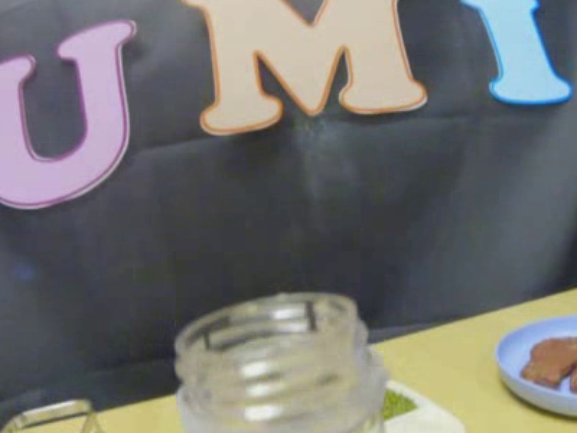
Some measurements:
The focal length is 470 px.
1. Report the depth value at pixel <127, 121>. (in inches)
23.5
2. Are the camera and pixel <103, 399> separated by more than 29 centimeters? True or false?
true
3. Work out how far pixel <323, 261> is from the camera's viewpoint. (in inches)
24.9
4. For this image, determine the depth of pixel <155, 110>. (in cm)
60.3
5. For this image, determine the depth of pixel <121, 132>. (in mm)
596
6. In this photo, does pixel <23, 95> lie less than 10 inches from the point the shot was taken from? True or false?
false
